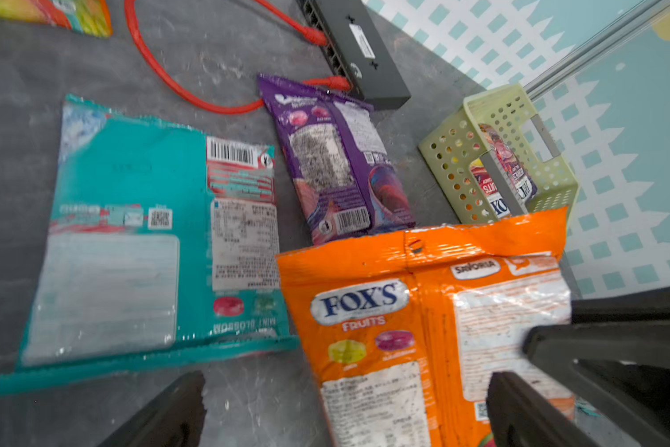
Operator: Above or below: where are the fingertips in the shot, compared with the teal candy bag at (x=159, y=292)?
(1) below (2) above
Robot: 1
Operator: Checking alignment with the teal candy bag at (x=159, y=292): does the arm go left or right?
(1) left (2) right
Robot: 1
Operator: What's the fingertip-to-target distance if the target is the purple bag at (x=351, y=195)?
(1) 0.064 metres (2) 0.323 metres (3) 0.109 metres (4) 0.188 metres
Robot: 4
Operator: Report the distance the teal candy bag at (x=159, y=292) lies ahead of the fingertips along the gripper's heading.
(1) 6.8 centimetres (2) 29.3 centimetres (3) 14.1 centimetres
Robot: 1
